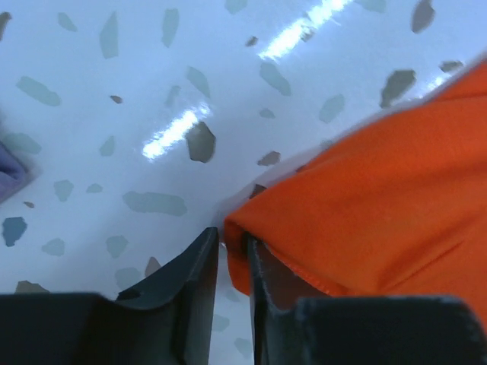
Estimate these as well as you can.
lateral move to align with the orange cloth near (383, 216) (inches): right: 2.8
